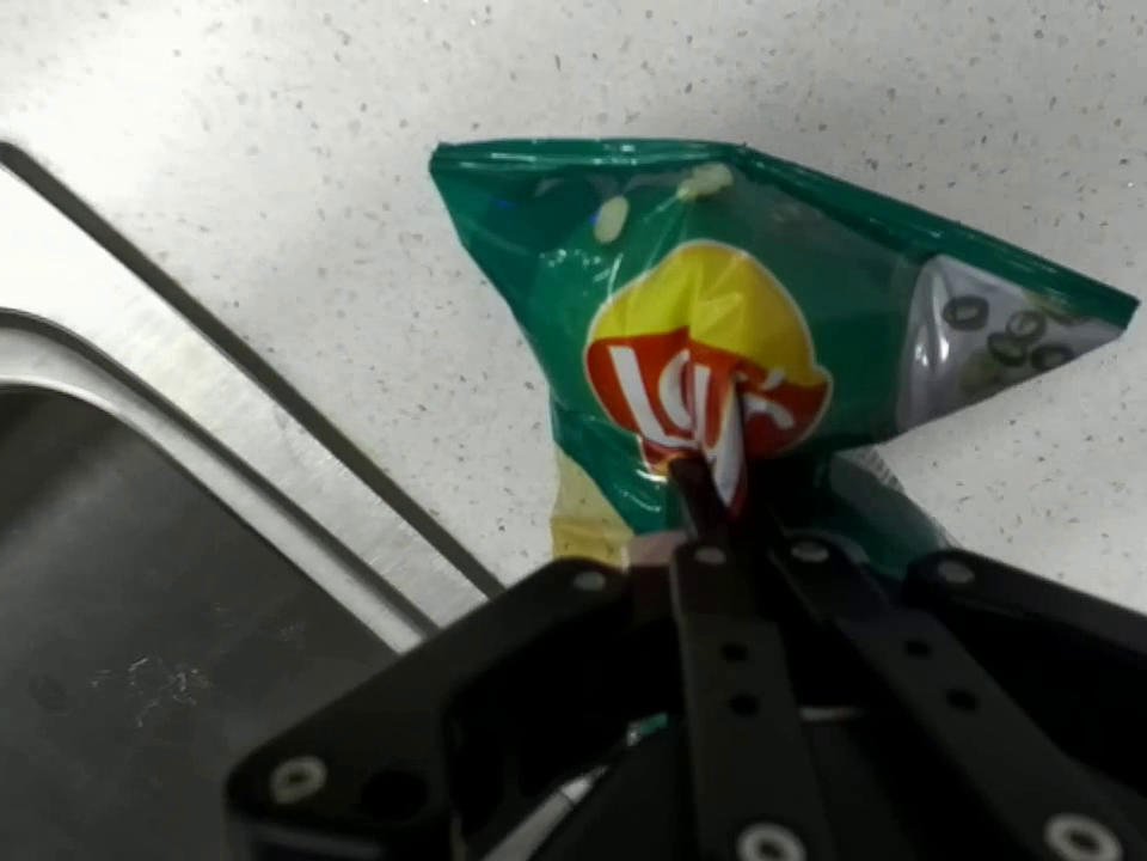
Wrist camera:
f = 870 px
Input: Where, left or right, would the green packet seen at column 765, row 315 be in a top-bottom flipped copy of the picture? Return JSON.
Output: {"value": "right"}
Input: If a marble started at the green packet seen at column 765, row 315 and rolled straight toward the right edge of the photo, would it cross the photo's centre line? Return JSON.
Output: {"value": "no"}
